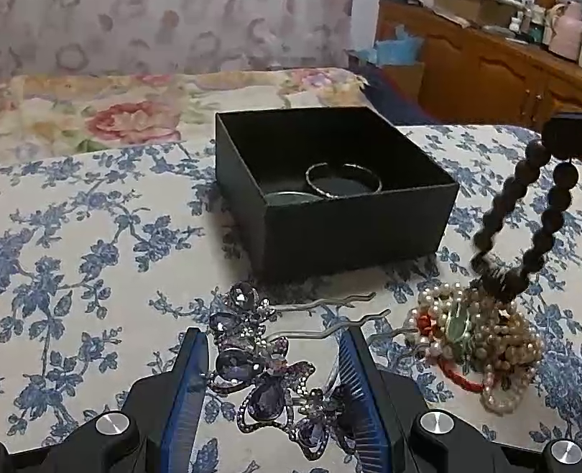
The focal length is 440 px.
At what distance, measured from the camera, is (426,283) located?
27.1cm

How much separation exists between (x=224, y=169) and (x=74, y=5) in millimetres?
1904

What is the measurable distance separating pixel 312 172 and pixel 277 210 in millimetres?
131

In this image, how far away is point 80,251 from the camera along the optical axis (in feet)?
0.864

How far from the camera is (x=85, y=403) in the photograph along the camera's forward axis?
0.180 m

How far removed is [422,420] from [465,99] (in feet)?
6.202

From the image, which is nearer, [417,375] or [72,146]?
[417,375]

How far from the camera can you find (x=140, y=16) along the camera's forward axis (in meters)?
1.791

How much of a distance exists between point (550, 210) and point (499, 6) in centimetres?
184.9

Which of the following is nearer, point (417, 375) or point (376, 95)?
point (417, 375)

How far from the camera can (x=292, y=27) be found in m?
2.066

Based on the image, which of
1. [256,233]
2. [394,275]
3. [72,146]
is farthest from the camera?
[72,146]

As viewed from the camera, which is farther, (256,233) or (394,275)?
(394,275)

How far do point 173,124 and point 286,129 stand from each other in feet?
2.733

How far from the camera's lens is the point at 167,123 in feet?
3.575

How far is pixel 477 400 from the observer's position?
0.203 metres

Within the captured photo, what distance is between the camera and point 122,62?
6.191 feet

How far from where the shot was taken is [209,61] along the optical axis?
6.718ft

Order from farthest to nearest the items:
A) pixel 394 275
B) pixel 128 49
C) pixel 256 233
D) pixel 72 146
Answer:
pixel 128 49
pixel 72 146
pixel 394 275
pixel 256 233

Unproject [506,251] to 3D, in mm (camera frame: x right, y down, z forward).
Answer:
(162, 12, 305)

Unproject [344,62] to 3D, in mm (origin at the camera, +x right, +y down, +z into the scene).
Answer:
(293, -934, 2239)

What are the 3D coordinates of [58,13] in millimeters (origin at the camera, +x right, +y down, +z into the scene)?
(-1050, -1014, 1621)

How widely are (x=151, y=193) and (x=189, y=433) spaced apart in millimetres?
259
